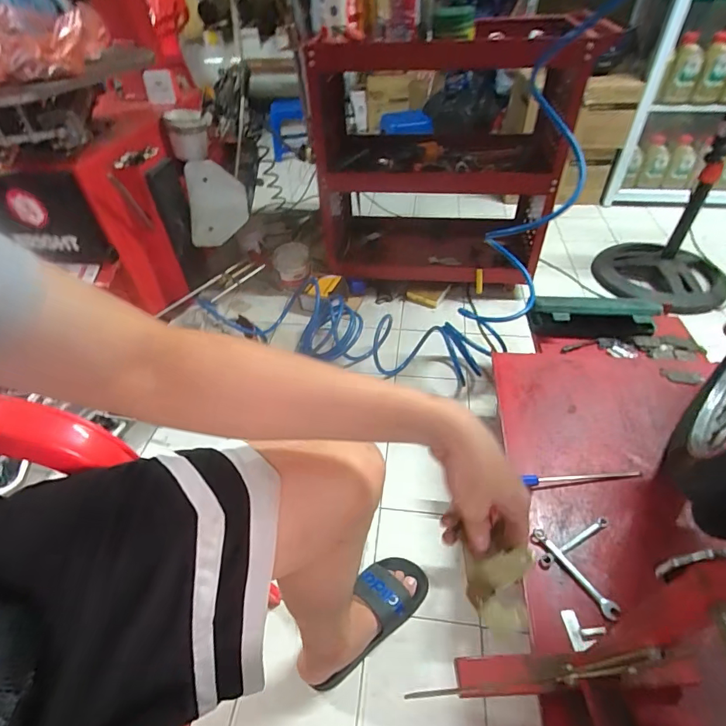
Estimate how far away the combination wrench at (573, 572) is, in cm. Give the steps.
Opposite edges: (532, 533), (617, 619)
Actual span parallel to the image plane ≈ 18.1 cm
Span in the image = √((617 - 532)² + (619 - 533)²) = 121 px
Focal length ≈ 420 px
Distance from the camera = focal length × actual span / span in the image = 420 × 18.1 / 121 = 62.8 cm
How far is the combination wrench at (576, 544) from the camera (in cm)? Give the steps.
Opposite edges: (543, 563), (606, 520)
Actual span parallel to the image plane ≈ 11.9 cm
Span in the image = √((606 - 543)² + (563 - 520)²) = 76 px
Distance from the camera = focal length × actual span / span in the image = 420 × 11.9 / 76 = 65.8 cm
